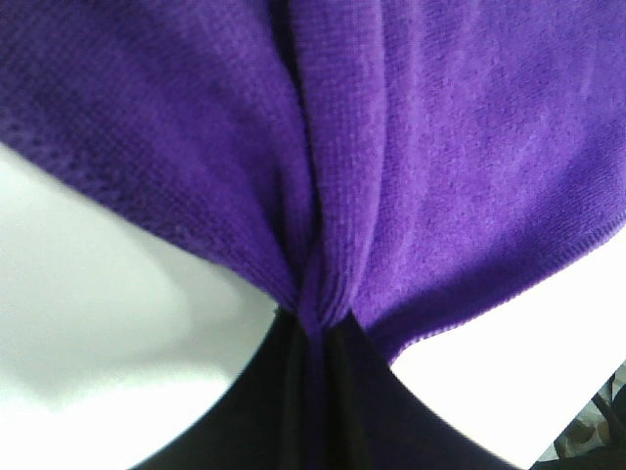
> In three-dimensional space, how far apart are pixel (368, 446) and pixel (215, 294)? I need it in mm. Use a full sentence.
Measured in 3D, the distance from pixel (368, 446) to pixel (215, 294) is 57 mm.
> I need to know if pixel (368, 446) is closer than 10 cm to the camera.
Yes.
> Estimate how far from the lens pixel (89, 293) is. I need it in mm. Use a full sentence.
Pixel (89, 293) has a depth from the camera of 97 mm.
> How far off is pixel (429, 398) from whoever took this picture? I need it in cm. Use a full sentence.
Pixel (429, 398) sits 17.6 cm from the camera.
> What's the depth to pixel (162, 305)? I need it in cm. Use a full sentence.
Relative to the camera, pixel (162, 305) sits at a depth of 10.6 cm.
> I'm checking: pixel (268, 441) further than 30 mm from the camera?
Yes.
